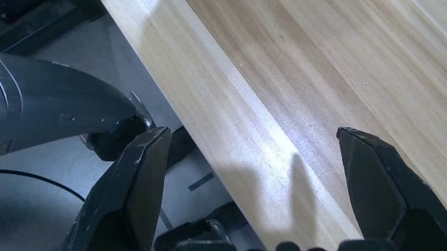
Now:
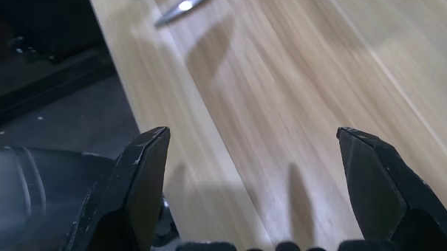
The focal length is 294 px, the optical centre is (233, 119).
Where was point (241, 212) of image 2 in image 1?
[200, 38]
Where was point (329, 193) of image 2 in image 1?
[277, 11]
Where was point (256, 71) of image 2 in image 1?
out of view
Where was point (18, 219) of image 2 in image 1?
out of view
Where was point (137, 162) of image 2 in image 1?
on the gripper
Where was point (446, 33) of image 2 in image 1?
out of view
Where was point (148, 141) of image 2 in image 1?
on the gripper
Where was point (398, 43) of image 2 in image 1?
out of view
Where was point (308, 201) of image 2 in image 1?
[259, 20]
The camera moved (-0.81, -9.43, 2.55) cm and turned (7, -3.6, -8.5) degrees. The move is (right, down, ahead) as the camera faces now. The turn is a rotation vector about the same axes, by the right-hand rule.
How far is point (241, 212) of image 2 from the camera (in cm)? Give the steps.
Same point in image 1: (200, 38)
Lens distortion: small
Without the rotation = (200, 38) rotated by (-7, 3.6, 8.5) degrees = (229, 73)
Shift in y = 73 - 212 = -139 px
Pixels from centre = 73 - 119 = -46 px
Depth = (focal length * move down - pixels from centre * move ahead) / shift = (294 * (-9.43) - (-46) * 2.55) / (-139) = (-2772.42 - (-117.3)) / (-139) = -2655.12 / (-139) = 19.1 cm
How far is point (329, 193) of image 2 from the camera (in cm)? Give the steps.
Same point in image 1: (277, 11)
Lens distortion: small
Without the rotation = (277, 11) rotated by (-7, 3.6, 8.5) degrees = (307, 58)
Shift in y = 58 - 193 = -135 px
Pixels from centre = 58 - 119 = -61 px
Depth = (focal length * move down - pixels from centre * move ahead) / shift = (294 * (-9.43) - (-61) * 2.55) / (-135) = (-2772.42 - (-155.55)) / (-135) = -2616.87 / (-135) = 19.4 cm
